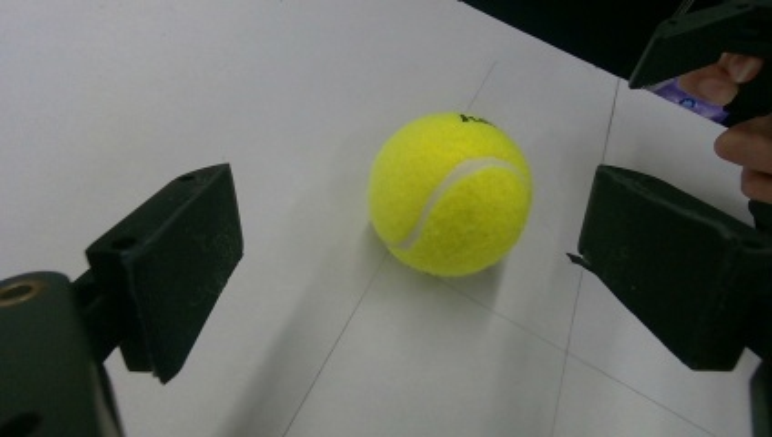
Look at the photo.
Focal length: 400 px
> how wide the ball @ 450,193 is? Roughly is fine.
6 centimeters
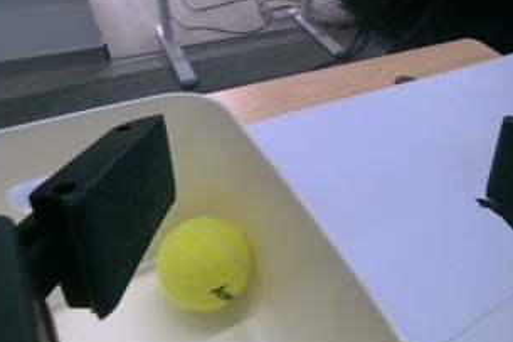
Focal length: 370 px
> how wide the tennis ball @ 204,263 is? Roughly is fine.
7 centimeters
